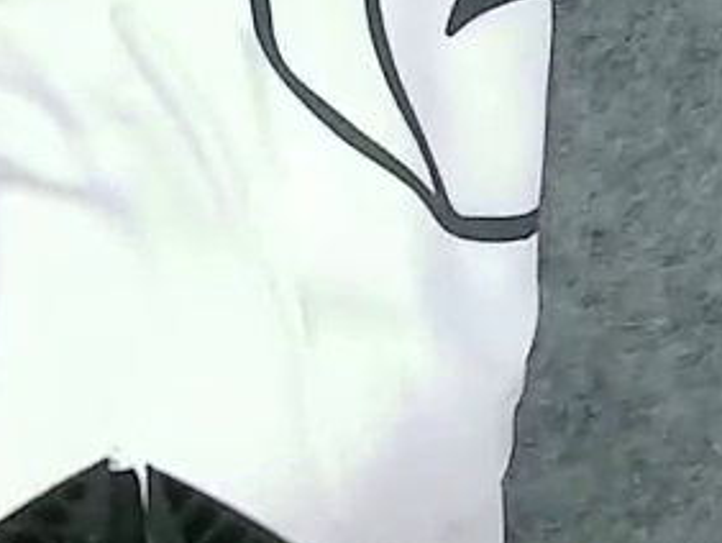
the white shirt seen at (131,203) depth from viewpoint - 202 millimeters
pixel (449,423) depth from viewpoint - 231 millimeters
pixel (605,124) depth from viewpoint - 241 millimeters
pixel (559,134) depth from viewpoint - 239 millimeters
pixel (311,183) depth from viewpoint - 218 millimeters
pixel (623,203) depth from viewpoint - 245 millimeters
